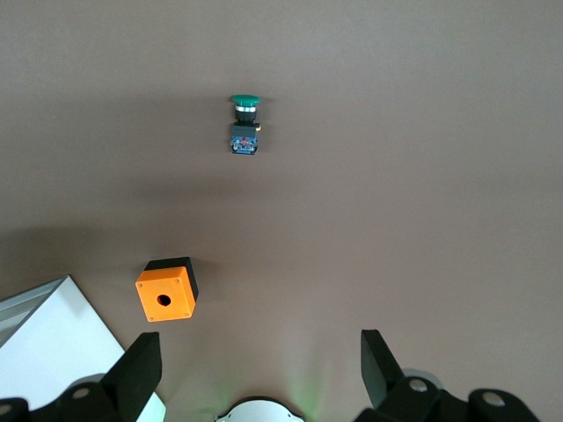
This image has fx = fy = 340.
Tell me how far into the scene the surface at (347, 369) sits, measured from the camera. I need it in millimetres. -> 678
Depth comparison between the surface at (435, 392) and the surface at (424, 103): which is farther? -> surface at (424, 103)
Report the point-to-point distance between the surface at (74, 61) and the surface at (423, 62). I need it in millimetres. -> 475
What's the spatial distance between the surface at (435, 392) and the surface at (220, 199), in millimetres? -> 464
